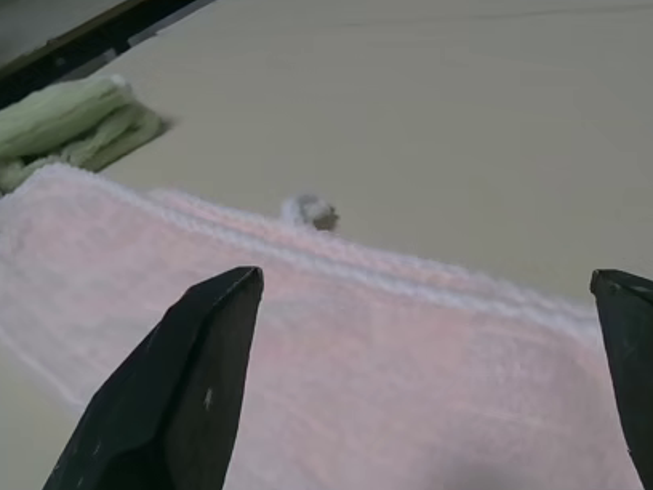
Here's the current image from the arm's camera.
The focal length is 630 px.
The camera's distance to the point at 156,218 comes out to 0.366 m.
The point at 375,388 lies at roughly 0.224 m from the camera.
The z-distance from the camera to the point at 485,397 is 0.206 m.
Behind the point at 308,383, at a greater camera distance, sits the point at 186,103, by 0.336 m.
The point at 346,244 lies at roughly 0.298 m from the camera.
